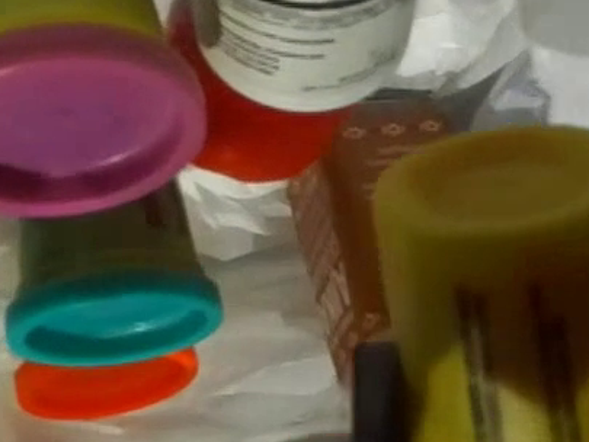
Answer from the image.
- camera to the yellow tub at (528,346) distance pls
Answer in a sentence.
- From the lens, the yellow tub at (528,346) is about 13.7 cm away.
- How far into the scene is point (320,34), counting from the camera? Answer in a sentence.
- The camera sees point (320,34) at a depth of 19.9 cm.
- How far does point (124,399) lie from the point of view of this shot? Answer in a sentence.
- Point (124,399) appears at a camera distance of 31.1 cm.
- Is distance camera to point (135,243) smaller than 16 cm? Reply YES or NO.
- NO
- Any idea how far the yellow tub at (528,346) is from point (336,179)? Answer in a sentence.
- The yellow tub at (528,346) and point (336,179) sit about 15.9 cm from each other.
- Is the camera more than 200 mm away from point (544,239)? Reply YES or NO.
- NO
